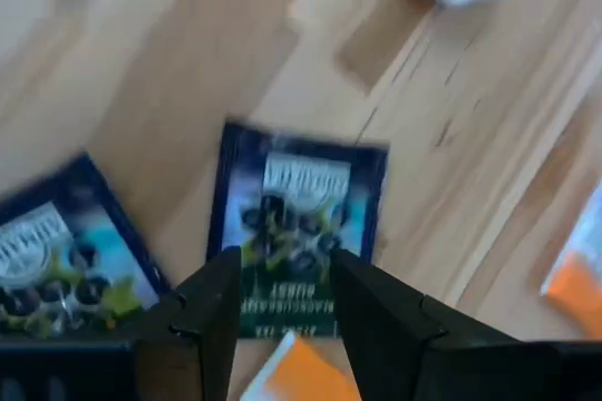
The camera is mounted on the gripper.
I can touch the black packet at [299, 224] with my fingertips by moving 0.4 cm to the right, 0.4 cm up and 2.2 cm forward.
